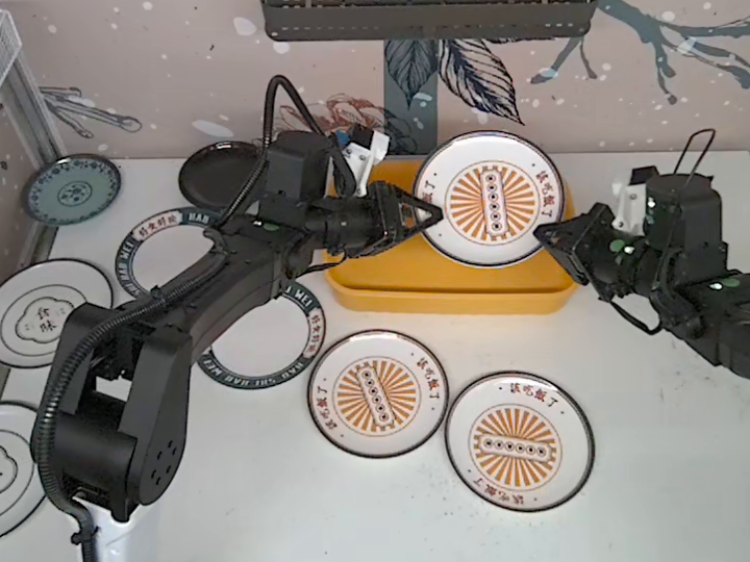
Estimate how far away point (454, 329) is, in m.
1.025
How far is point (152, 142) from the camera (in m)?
1.229
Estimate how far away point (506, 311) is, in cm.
102.2
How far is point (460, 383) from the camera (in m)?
0.963
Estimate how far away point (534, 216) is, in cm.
88.5
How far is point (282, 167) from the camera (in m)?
0.748
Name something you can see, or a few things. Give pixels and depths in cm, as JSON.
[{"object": "small teal patterned plate", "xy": [75, 186], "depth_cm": 120.3}]
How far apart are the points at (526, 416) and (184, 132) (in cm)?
69.6
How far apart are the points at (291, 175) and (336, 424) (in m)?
0.350
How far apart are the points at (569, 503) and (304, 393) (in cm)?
34.0
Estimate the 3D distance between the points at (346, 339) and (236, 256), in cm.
34.5
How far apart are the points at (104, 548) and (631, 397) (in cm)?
66.3
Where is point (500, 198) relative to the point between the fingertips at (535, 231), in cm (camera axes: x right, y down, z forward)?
-3.7, -4.0, 2.7
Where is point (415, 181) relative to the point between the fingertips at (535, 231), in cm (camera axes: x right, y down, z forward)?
-13.8, -6.0, 3.3
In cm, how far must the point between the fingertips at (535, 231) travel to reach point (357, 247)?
21.0
